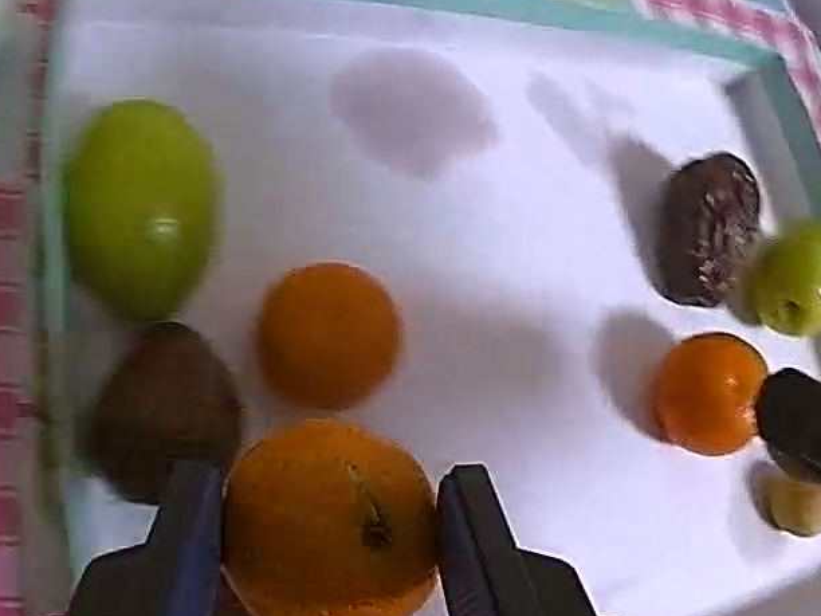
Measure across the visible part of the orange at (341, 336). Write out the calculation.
Actual span ~ 3.4 cm
Edge pixels: (256, 336), (400, 336)
Apparent span = 400 - 256 = 144 px
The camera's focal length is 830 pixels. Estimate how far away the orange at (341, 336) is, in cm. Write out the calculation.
Distance from the camera = focal length * actual span / apparent span = 830 * 3.4 / 144 = 19.6 cm
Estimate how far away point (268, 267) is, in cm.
22.2
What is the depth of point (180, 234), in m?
0.19
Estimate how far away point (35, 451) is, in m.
0.19
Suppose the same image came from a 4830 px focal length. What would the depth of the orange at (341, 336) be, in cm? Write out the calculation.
Distance from the camera = focal length * actual span / apparent span = 4830 * 3.4 / 144 = 114.0 cm
